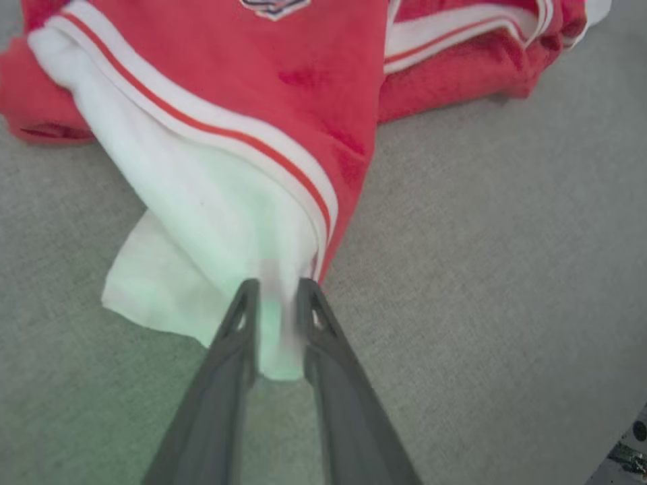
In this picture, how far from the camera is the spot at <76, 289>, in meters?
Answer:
around 0.128 meters
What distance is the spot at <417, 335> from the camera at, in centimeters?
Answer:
around 16.3 centimeters
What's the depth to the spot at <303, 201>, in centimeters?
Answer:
around 10.6 centimeters
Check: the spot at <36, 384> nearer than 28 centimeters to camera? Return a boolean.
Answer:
true
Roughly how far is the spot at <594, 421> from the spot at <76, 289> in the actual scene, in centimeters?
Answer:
around 26.5 centimeters
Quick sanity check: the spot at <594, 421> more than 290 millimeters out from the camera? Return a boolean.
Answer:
false
